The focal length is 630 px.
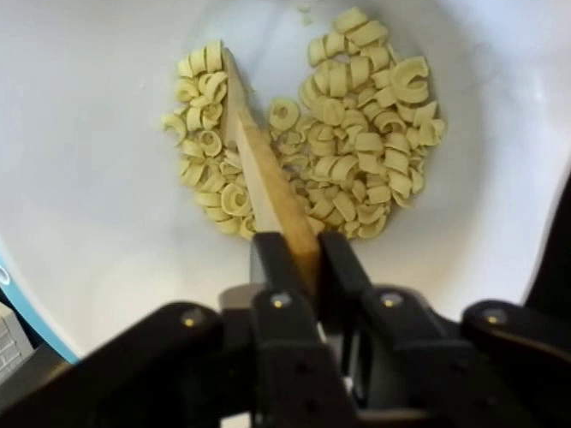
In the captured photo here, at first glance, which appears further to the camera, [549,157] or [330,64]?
[330,64]

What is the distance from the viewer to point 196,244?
428 mm

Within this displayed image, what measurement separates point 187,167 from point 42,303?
14.0cm

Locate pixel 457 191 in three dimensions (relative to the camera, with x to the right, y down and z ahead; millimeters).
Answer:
(92, -12, 360)

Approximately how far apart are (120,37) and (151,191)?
105mm

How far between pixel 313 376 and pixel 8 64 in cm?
27.5

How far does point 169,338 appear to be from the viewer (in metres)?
0.111

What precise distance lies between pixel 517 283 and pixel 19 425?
0.216m

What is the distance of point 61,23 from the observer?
1.044 ft

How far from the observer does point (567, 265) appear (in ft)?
1.337

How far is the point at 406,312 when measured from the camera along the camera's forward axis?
0.128 m

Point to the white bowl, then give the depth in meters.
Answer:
(68,100), 0.348 meters

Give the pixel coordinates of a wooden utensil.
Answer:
[265, 178]

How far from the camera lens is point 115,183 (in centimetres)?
39.0

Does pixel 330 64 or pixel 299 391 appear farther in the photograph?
pixel 330 64

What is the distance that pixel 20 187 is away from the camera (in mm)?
332

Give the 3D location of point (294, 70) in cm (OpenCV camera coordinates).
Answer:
(0.5, -9.1, 40.6)

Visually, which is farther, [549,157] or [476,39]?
[476,39]

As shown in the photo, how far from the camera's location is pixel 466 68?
313 millimetres
